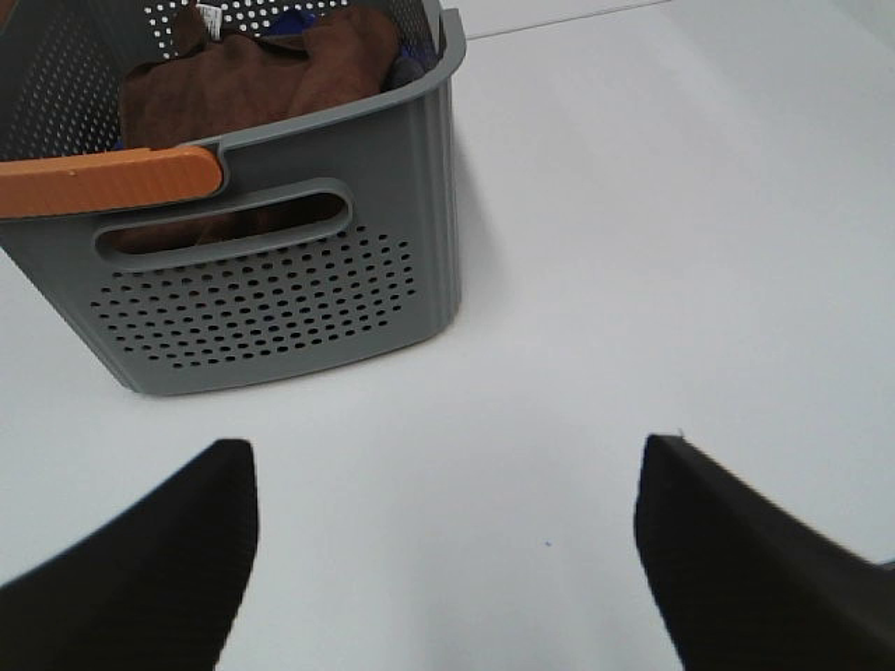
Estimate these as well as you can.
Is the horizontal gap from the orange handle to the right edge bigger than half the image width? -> Yes
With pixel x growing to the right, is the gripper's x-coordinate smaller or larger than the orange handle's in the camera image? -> Larger
